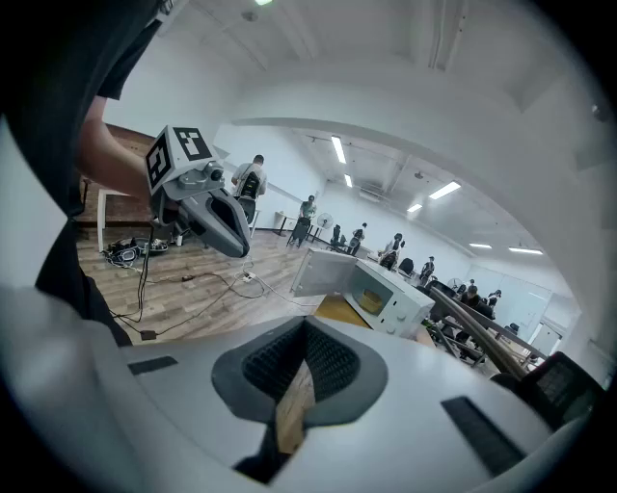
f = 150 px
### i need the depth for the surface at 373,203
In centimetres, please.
It's 593.4 centimetres away.

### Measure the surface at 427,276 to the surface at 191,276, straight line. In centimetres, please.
Estimated: 694.6 centimetres.

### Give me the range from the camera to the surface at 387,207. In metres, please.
Estimated at 5.761 metres.

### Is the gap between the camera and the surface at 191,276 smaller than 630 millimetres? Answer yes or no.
No

